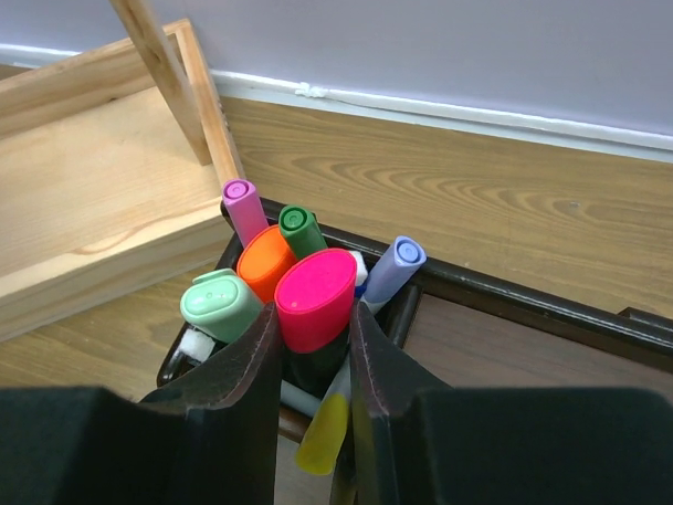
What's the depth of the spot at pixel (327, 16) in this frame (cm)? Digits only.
36.7
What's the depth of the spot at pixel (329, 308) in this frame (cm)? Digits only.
13.2
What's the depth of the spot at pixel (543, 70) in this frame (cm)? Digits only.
35.1
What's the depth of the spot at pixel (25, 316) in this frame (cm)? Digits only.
31.3
